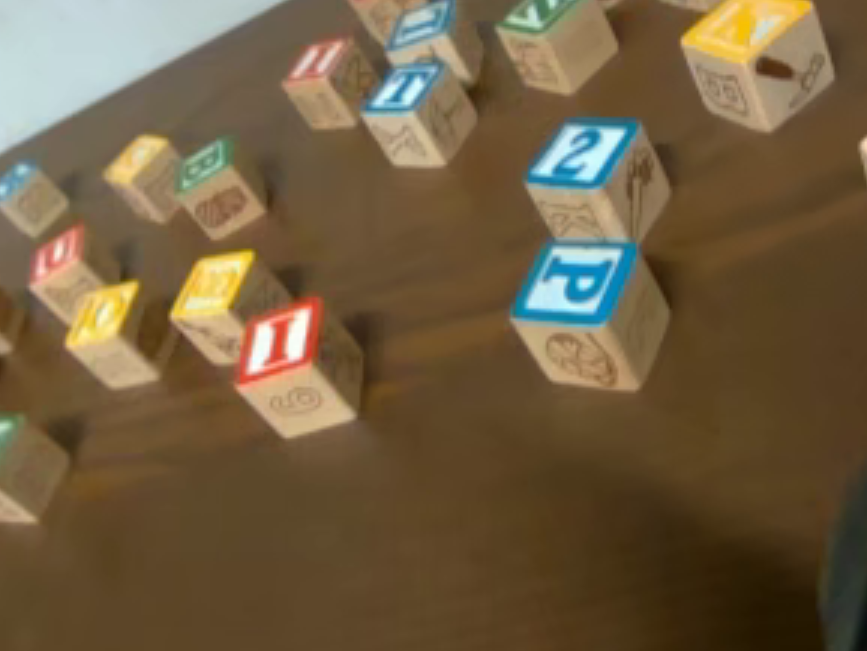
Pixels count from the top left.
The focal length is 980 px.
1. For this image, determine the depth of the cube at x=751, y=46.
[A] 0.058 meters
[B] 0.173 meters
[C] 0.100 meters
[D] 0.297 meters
D
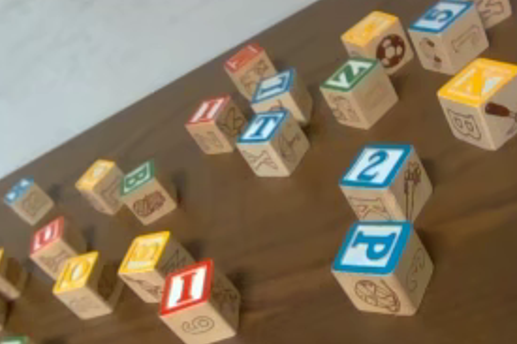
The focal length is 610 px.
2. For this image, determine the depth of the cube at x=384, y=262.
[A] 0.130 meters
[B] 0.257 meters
B
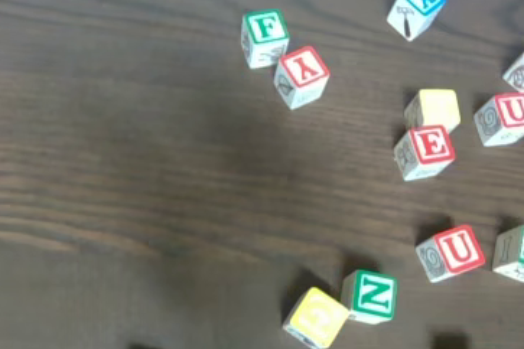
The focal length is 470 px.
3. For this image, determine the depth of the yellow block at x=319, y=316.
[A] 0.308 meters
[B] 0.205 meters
A
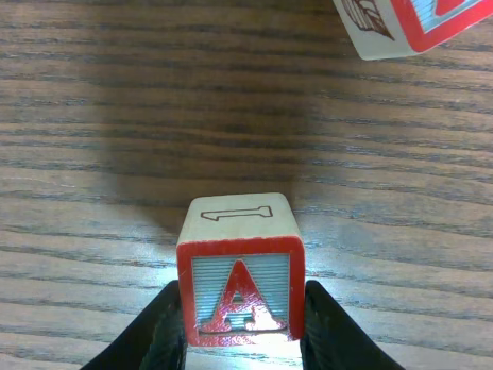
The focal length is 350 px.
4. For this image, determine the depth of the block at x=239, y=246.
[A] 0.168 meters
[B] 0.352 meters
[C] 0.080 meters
C
